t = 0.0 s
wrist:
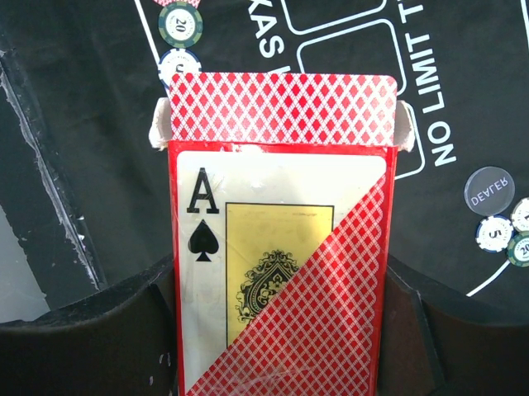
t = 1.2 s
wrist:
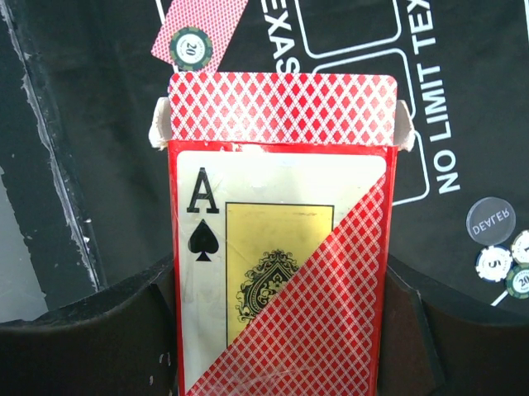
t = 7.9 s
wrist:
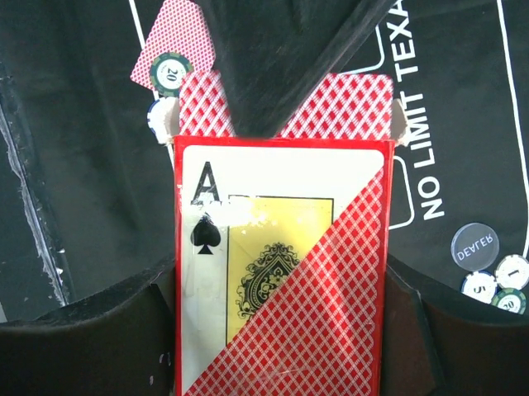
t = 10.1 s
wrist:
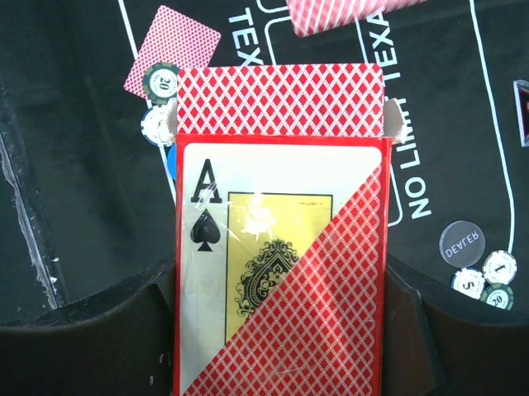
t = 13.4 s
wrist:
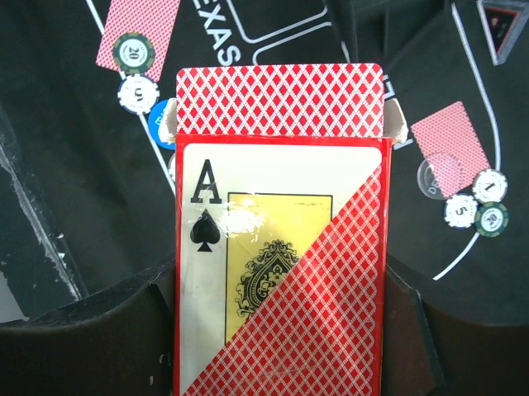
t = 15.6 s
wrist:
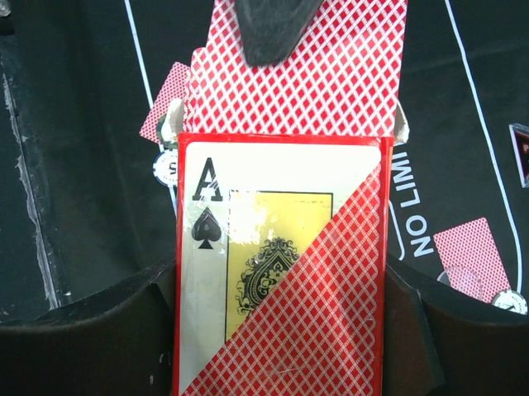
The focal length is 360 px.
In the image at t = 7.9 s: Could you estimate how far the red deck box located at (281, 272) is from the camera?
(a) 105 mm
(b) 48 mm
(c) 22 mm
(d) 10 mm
a
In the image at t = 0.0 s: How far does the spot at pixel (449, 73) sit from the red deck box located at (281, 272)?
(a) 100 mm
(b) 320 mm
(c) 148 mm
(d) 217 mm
b
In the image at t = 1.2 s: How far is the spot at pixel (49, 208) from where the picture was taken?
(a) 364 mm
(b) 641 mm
a
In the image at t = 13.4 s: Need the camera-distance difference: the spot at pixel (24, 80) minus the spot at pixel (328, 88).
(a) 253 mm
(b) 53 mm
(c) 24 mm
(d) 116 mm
a
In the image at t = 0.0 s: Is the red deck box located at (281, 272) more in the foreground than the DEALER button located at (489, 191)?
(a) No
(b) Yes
b
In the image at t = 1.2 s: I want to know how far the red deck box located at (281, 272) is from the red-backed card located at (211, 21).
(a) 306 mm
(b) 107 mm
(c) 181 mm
a
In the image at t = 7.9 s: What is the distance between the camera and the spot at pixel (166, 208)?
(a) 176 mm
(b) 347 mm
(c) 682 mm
b
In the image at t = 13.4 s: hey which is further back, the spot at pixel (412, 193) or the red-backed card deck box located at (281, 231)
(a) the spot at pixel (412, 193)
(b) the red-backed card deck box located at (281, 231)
a
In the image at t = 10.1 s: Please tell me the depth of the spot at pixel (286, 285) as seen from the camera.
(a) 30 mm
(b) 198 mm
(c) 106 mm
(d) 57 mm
c
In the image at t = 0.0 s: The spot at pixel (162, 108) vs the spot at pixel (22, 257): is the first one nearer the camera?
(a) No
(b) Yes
b
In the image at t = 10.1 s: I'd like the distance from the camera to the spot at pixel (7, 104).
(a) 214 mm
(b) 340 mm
b
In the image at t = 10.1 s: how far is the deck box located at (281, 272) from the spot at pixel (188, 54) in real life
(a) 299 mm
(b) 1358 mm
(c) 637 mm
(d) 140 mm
a
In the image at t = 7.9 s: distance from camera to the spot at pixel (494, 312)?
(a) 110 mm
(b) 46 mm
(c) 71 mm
c
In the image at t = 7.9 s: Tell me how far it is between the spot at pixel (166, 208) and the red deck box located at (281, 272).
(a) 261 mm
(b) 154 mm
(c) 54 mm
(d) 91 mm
a
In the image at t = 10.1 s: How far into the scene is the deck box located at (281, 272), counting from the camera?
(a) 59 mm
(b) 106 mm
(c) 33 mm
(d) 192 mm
b
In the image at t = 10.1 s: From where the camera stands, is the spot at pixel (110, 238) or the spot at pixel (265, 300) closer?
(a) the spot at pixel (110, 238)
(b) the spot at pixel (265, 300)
b
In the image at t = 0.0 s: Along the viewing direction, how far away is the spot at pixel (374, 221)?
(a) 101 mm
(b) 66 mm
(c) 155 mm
a
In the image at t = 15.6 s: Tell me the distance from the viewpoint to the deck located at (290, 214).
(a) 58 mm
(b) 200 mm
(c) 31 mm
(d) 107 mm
d
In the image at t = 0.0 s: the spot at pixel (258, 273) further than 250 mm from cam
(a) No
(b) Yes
a
